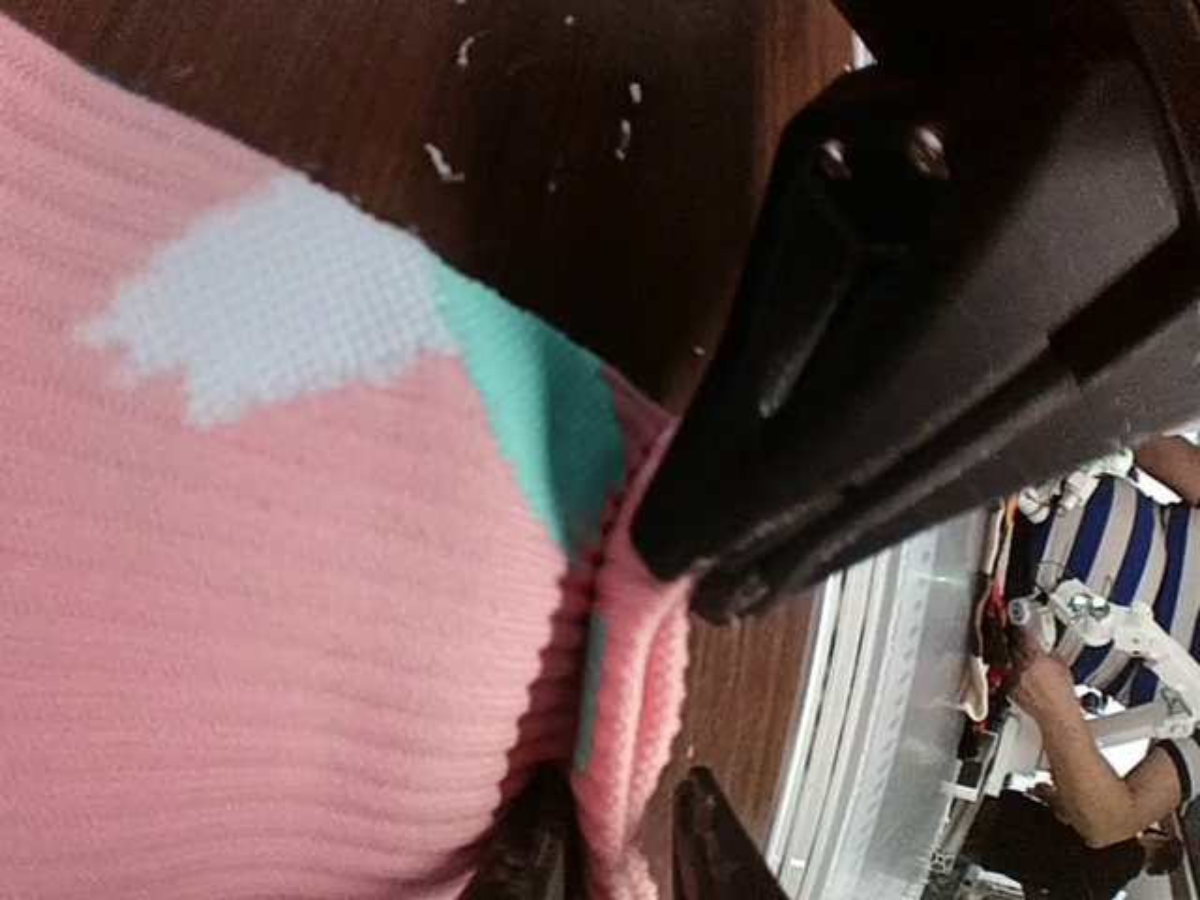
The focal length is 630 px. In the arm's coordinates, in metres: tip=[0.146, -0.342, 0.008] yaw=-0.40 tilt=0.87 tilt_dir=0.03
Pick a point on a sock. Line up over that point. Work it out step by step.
Sock: pixel (327, 589)
Where the gripper would land: (582, 774)
Gap right in the picture ≈ -0.041 m
Gap up in the picture ≈ 0.042 m
Picture right, in the arm's axes = (cos(yaw), sin(yaw)) = (cos(-0.40), sin(-0.40)) = (0.921, -0.389)
Picture up, in the arm's axes = (-sin(yaw), cos(yaw)) = (0.389, 0.921)
Move = gap right · picture right + gap up · picture up = -0.041 · (0.921, -0.389) + 0.042 · (0.389, 0.921) = (-0.021, 0.055) m
New position = tip + move = (0.146, -0.342) + (-0.021, 0.055) = (0.125, -0.287) m
Length of the move = √((-0.021)² + 0.055²) = 0.059 m
Already lined up (within 0.02 m)? 0.059 ≥ 0.02, so no
